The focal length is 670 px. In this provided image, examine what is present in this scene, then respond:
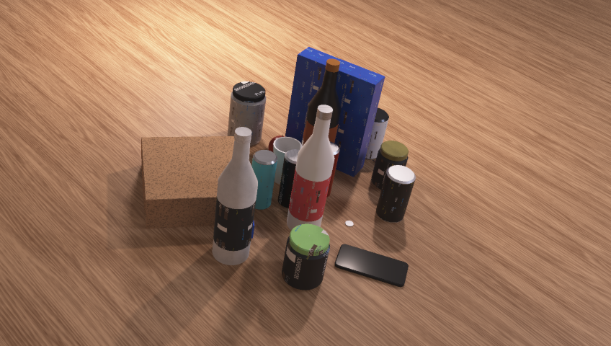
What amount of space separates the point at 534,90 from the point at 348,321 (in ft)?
4.05

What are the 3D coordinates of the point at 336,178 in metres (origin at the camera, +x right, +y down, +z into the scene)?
(0.077, 0.013, 1.626)

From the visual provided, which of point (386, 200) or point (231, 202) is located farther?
point (386, 200)

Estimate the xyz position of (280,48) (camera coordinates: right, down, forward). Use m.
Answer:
(-0.080, -0.398, 2.131)

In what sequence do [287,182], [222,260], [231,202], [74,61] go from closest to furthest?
[231,202] < [222,260] < [287,182] < [74,61]

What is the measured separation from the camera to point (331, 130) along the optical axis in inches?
60.21

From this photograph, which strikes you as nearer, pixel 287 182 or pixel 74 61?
pixel 287 182

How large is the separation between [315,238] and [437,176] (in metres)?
0.54

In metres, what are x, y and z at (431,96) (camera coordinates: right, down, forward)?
(0.384, -0.231, 2.022)

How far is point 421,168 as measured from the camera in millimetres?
1712

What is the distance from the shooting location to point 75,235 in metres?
1.35

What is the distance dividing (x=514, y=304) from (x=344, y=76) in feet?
2.01

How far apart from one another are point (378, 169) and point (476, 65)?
84.0cm

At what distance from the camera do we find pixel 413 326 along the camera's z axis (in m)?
1.28

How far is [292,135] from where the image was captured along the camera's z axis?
1.67 metres

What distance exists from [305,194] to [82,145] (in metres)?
0.58

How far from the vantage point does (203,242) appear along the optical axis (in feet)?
4.54

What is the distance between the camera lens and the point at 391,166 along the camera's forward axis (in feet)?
5.12

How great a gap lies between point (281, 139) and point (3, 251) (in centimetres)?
63.5

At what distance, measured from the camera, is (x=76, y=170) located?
1.51m

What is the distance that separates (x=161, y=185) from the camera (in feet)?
4.55

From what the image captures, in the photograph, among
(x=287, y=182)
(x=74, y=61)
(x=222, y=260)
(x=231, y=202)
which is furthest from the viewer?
(x=74, y=61)
